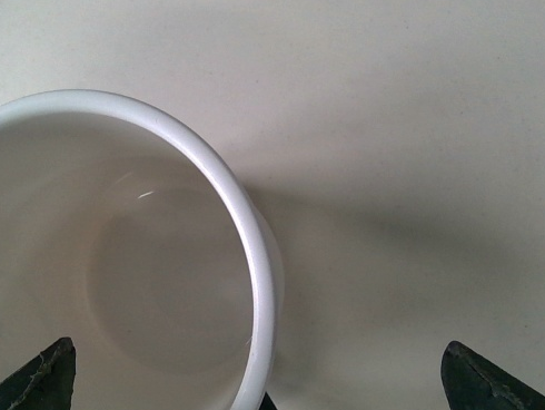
Ignoring left-right and up-down, how far ahead of the fingers along the gripper's pointing direction is the mug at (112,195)?
=> 9 cm
quick check: the mug left or right of the tool tip
=> Left
